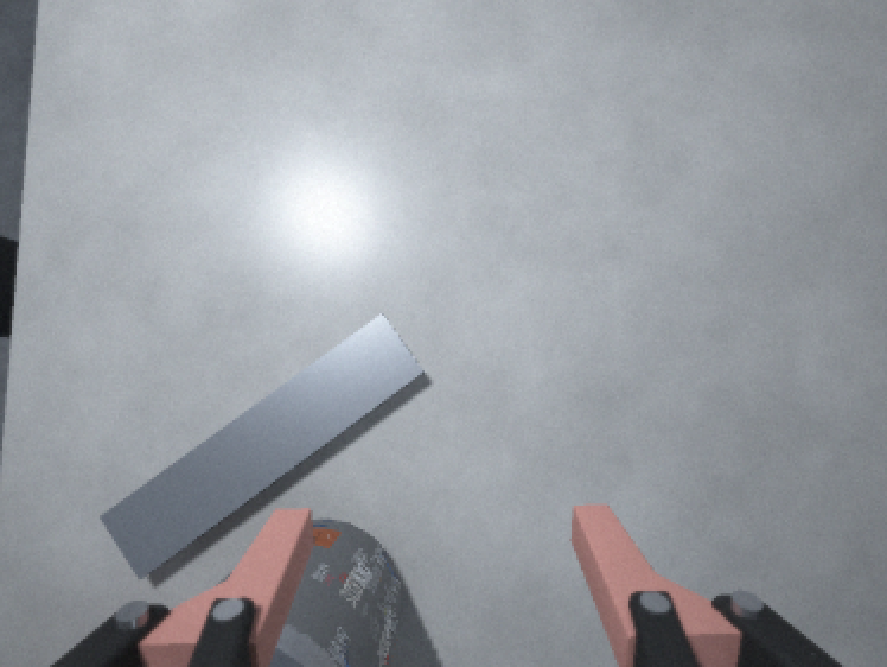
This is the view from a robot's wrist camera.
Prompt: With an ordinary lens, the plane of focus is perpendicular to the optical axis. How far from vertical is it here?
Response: 84 degrees

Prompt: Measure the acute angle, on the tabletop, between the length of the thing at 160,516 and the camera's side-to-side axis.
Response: 36 degrees

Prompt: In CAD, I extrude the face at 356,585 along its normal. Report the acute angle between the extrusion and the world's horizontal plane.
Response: 0 degrees

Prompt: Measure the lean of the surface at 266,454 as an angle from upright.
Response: 90 degrees

